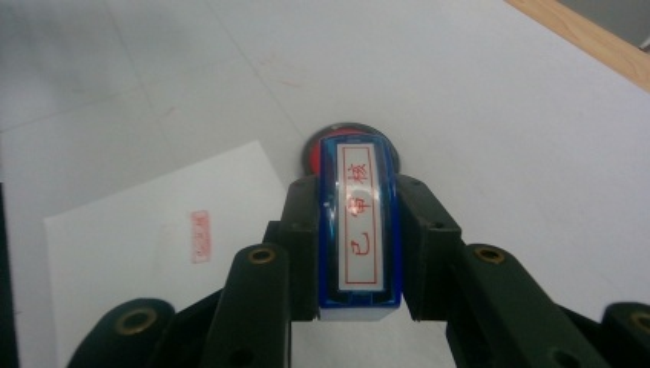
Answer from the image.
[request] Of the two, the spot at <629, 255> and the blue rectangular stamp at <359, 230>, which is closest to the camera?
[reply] the blue rectangular stamp at <359, 230>
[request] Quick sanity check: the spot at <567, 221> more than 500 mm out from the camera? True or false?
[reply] false
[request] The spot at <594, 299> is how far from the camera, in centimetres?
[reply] 19.9 cm
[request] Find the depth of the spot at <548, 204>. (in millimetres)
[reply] 234 mm
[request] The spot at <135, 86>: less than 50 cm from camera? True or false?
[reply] true
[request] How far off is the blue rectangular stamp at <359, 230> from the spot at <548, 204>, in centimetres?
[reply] 21.3 cm
